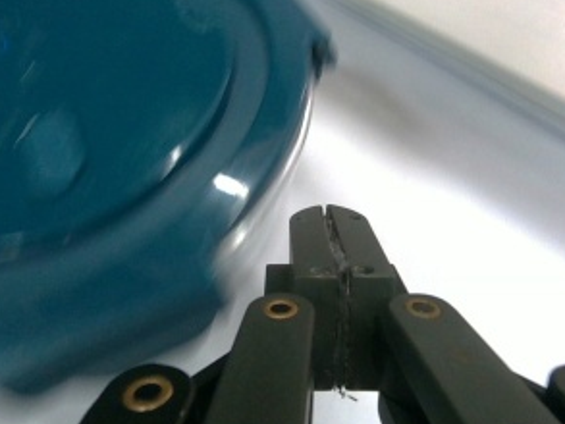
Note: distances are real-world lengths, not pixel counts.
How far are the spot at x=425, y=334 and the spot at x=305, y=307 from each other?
0.019 m

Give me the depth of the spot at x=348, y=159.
0.178 m

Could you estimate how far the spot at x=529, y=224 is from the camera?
0.157 m

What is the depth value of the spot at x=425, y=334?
0.063 m

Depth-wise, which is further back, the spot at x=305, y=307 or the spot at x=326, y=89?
the spot at x=326, y=89

